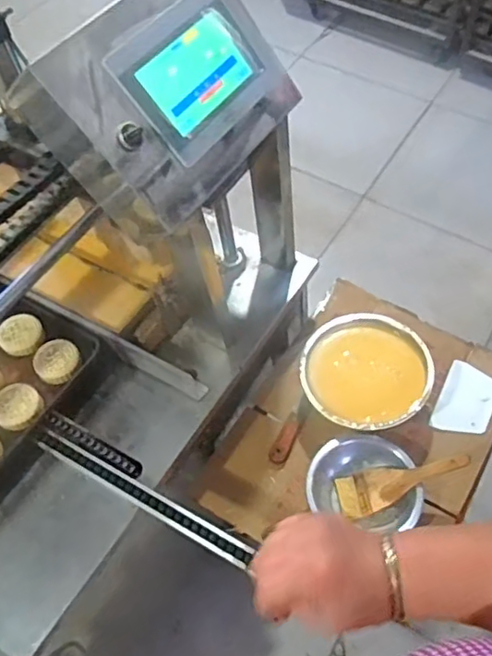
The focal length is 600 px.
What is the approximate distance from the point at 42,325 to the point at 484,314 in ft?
4.731

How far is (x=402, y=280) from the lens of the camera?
2070 mm

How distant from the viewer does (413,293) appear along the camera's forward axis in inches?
81.16

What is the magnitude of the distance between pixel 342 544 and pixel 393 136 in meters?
2.584

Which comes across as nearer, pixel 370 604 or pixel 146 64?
pixel 370 604

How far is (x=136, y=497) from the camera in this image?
0.889 meters

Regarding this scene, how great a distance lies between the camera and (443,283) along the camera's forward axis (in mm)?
2004

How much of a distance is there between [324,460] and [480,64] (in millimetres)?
2242

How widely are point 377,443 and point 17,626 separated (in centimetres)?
59.1

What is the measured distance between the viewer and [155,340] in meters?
1.020

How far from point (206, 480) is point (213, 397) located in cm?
15.3

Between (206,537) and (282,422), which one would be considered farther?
(282,422)

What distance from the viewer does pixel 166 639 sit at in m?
1.330

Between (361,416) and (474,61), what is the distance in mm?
2124

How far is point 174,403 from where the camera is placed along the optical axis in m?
1.041

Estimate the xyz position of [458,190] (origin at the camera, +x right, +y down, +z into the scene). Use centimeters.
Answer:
(90.5, -58.2, 250.2)

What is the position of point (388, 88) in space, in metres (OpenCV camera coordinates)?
(0.623, -1.038, 2.616)

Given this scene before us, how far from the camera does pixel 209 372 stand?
3.512 ft

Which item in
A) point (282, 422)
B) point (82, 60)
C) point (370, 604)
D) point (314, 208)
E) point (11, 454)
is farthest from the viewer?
point (314, 208)

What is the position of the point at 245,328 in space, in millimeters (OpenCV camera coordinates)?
(1, 4, 1079)

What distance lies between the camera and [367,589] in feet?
1.395

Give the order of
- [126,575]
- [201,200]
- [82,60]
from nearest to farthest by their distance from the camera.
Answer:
[82,60] < [201,200] < [126,575]
